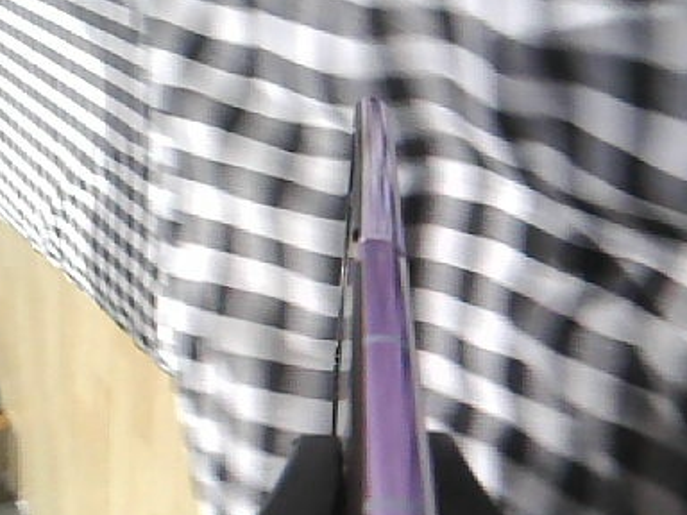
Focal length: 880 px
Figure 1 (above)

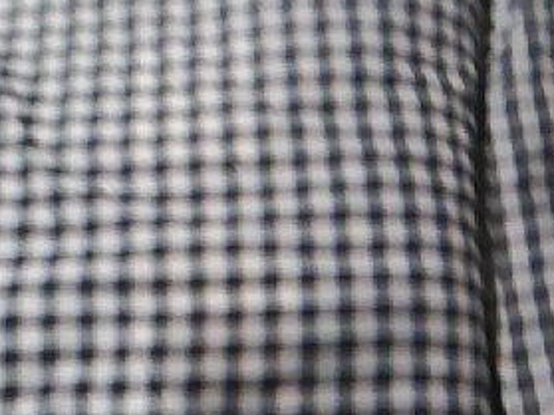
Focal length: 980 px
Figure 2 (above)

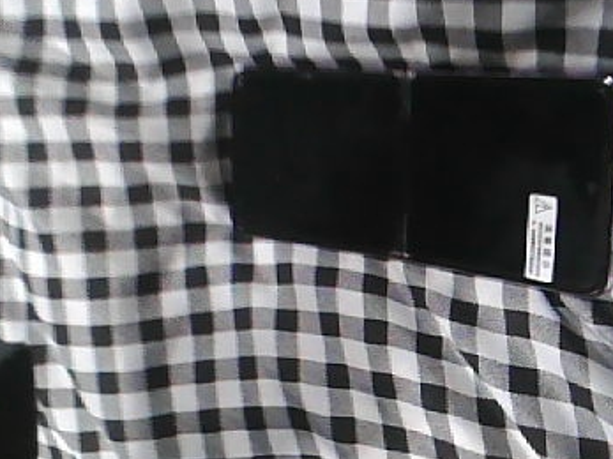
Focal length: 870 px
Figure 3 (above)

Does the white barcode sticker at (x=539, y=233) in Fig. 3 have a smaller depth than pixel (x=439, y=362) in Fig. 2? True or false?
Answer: True
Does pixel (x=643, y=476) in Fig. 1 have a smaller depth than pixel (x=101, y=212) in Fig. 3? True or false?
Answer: True
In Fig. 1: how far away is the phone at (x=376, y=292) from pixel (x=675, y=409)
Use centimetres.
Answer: 11.9 cm
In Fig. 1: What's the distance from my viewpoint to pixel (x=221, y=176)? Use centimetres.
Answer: 29.1 cm
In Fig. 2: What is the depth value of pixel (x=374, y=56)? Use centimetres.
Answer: 64.8 cm
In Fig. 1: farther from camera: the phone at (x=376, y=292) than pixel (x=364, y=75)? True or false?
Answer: False
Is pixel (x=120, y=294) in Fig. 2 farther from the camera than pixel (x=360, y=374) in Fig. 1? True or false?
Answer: True
